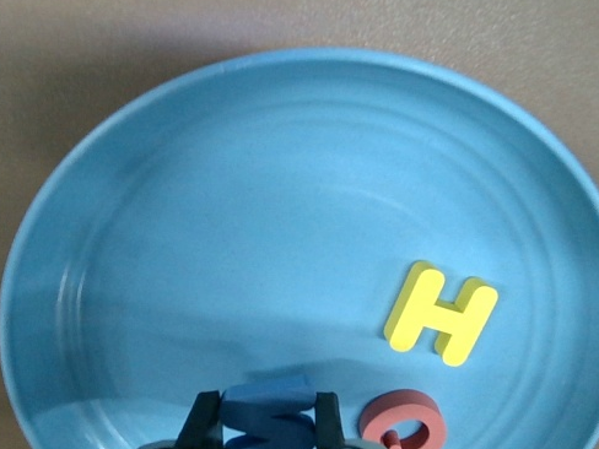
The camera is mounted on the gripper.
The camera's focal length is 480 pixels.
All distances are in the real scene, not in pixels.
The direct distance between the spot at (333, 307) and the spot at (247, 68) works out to 83 millimeters.
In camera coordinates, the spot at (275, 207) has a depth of 152 millimeters.
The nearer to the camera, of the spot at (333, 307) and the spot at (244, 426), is the spot at (244, 426).
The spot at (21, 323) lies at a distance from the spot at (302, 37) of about 121 millimeters.
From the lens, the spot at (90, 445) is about 164 millimeters away.
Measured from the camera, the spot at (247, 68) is 120 millimeters away.
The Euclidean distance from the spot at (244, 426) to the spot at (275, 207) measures 67 millimeters.
